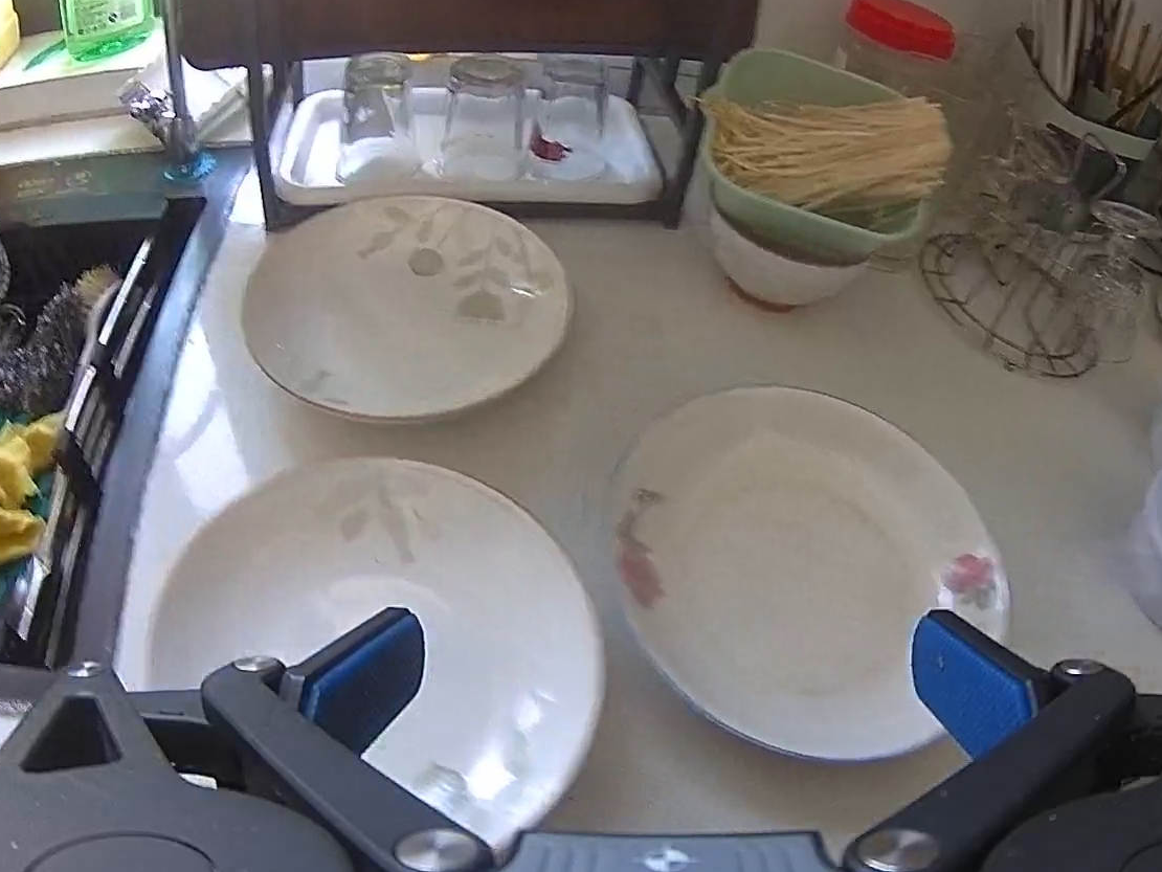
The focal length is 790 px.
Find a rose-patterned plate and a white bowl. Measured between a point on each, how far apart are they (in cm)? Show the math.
Rose-patterned plate: pixel (789, 536), depth ≈ 39.7 cm
White bowl: pixel (766, 276), depth ≈ 46.9 cm
Difference in the image plane ≈ 14.8 cm
Depth difference = 46.9 - 39.7 = 7.2 cm
Distance = sqrt(difference in the image plane^2 + depth difference^2) = sqrt(14.8^2 + 7.2^2) = 16.5 cm
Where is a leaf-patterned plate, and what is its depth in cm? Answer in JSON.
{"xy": [388, 309], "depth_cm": 44.0}
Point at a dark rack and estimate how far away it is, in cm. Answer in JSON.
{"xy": [254, 12], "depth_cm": 35.1}
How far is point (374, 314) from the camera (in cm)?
43.6
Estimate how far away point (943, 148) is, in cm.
42.4
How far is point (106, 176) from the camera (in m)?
0.472
